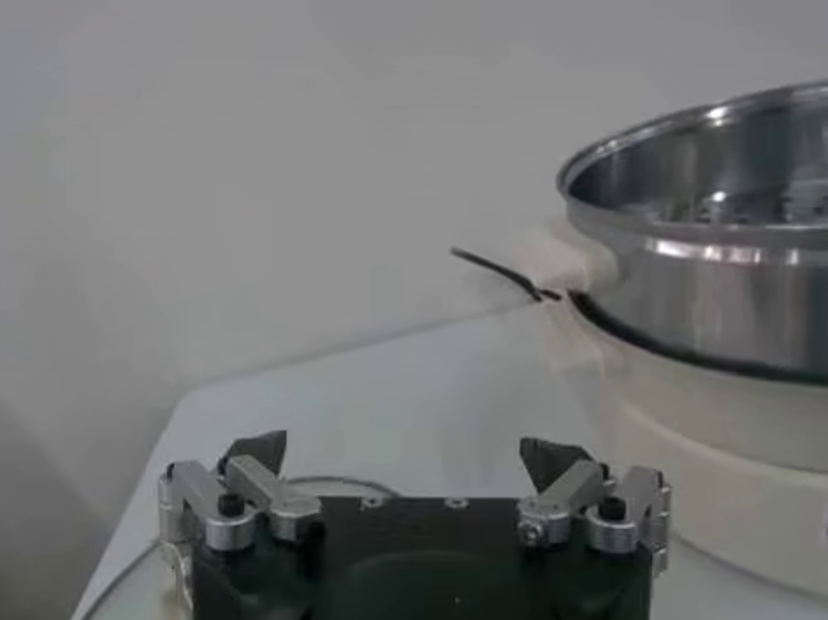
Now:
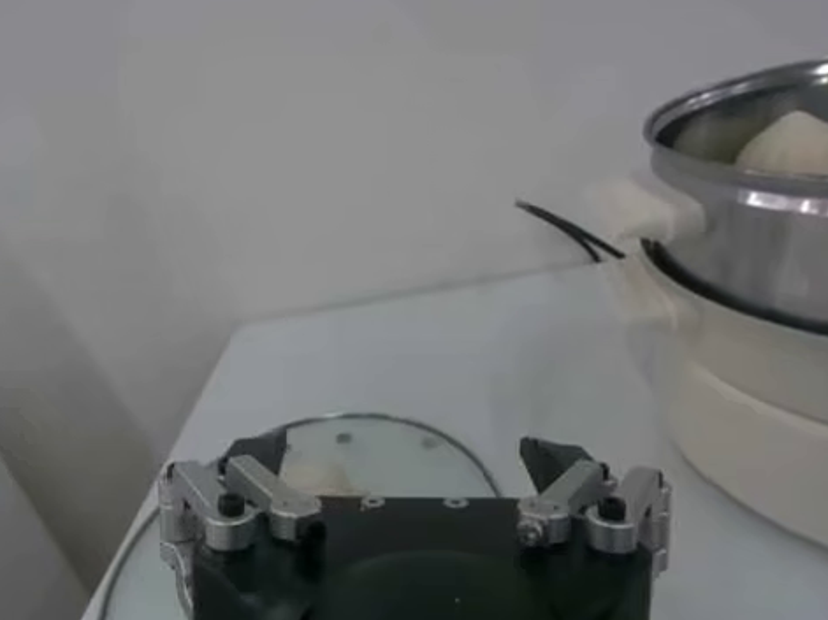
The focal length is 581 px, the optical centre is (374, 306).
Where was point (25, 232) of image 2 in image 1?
out of view
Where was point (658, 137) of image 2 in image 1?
[570, 189]
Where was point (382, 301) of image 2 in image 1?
[327, 355]
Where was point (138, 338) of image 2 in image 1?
[75, 413]
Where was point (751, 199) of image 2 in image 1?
[660, 247]
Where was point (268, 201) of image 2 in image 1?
[203, 263]
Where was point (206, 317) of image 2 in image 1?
[147, 385]
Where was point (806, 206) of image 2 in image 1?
[709, 253]
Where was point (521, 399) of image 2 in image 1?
[470, 448]
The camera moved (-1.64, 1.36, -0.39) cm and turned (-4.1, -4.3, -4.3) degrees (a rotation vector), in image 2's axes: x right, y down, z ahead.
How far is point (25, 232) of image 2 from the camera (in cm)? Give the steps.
In image 1: out of view, so can't triangulate
Depth by eye ~ 71.0 cm
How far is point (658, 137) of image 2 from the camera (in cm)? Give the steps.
In image 1: (570, 189)
Lens distortion: small
Corrected for the turn = (570, 189) rotated by (4.1, 4.3, 4.3) degrees = (634, 158)
Parallax in x = 634 - 658 = -24 px
Pixels from centre = 634 - 374 = 260 px
Depth = (focal length * move right - pixels from centre * move ahead) / parallax = (581 * (-1.64) - 260 * (-0.39)) / (-24) = (-952.84 - (-101.4)) / (-24) = -851.44 / (-24) = 35.5 cm
